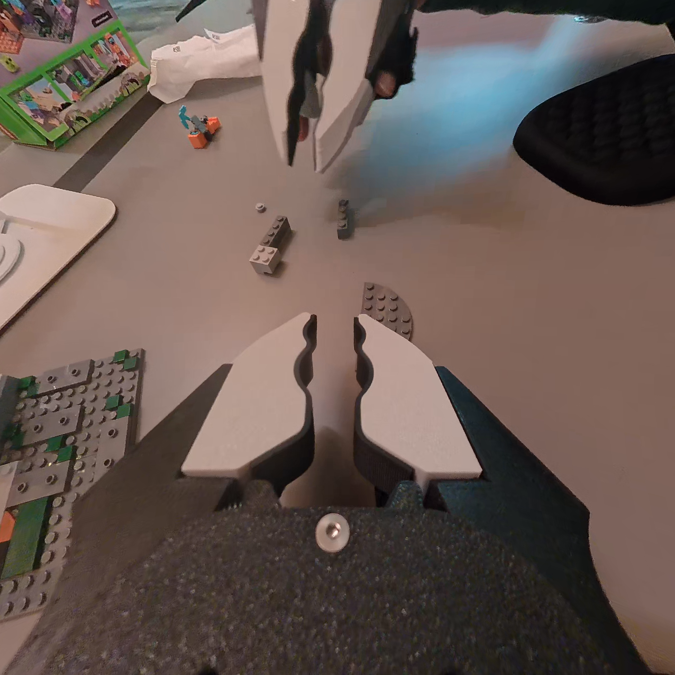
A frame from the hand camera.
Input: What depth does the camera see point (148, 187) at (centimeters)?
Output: 28.8 centimeters, roughly.
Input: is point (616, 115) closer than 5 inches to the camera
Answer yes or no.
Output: no
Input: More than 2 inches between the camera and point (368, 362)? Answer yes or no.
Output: yes
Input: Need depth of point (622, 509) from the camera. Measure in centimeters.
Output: It's 12.3 centimeters away.
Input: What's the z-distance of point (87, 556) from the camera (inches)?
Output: Point (87, 556) sits about 1.9 inches away.
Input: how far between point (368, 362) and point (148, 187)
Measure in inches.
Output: 12.7 inches
